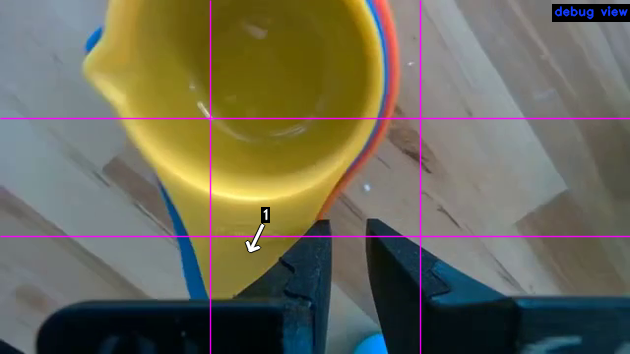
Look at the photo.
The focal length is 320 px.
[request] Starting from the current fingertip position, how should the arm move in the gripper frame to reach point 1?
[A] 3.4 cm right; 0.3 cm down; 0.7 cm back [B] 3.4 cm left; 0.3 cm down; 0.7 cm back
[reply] B
